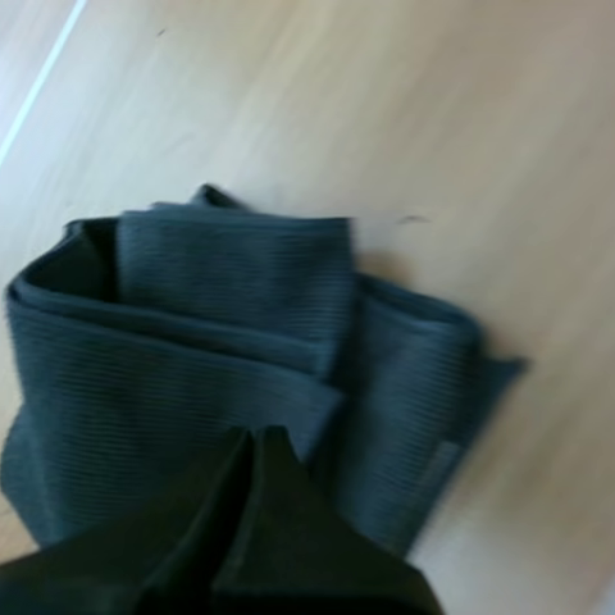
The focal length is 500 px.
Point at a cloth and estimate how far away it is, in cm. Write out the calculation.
Position in the image: (173, 326)
Endpoints: (17, 363), (511, 375)
Span in pixels = √((511 − 17)² + (375 − 363)²) = 494 px
Real span ≈ 18.3 cm
Depth = focal length × real span ÷ span in pixels = 500 × 18.3 ÷ 494 = 18.5 cm
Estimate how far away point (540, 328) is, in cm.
18.5
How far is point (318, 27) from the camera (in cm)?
26.8
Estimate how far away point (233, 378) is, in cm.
19.0
